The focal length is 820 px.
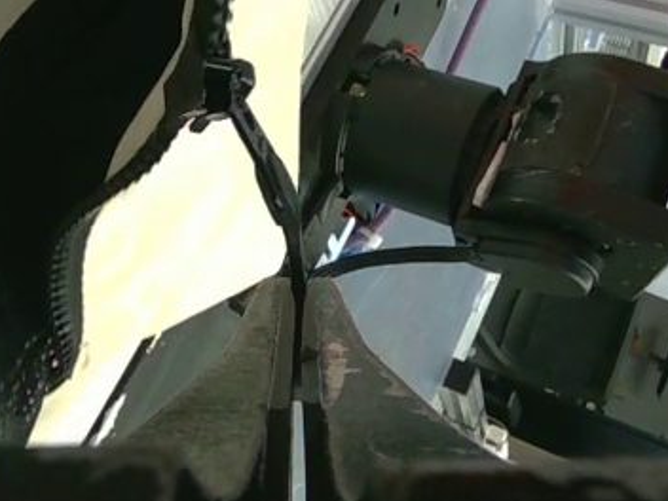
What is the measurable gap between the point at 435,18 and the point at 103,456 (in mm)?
410

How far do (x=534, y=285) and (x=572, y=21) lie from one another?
1.444 ft

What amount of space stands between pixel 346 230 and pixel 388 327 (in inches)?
6.34

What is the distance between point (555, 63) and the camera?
30.9 cm

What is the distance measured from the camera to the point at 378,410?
0.085m

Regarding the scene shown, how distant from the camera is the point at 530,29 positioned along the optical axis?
62.8 cm

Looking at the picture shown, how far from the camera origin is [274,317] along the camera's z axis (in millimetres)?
116

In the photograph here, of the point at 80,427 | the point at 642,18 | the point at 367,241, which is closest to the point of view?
the point at 80,427

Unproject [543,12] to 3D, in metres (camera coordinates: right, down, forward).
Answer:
(0.170, -0.194, 0.658)

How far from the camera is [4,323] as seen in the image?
19.2 cm

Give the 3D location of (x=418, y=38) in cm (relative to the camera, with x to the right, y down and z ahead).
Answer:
(4.2, -10.6, 40.6)

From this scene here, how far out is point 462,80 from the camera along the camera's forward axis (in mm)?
342

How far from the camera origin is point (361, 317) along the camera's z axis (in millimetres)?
496

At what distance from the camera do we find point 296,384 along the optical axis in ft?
0.315

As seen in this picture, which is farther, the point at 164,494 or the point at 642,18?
the point at 642,18

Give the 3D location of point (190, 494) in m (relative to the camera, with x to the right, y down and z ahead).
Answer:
(-0.007, 0.012, 0.040)

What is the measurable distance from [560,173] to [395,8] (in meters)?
0.128

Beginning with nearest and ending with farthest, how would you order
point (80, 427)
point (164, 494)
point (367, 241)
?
point (164, 494)
point (80, 427)
point (367, 241)

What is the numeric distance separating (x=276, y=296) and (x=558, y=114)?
0.201 meters

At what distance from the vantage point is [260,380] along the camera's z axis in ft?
0.307

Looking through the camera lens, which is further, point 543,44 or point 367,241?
point 543,44

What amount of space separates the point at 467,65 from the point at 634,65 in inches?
8.60
